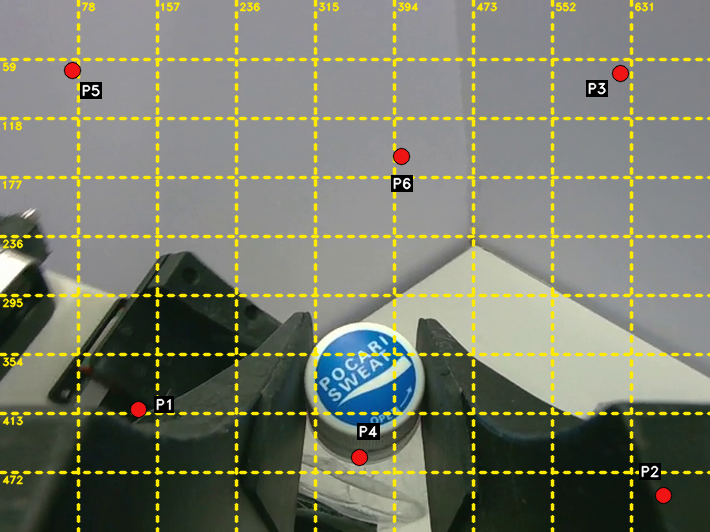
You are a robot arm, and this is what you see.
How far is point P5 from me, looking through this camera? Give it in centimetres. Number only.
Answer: 52.7
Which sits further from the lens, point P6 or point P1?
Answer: point P6
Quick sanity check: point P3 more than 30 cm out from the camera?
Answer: Yes
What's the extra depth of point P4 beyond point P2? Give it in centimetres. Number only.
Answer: 8.6
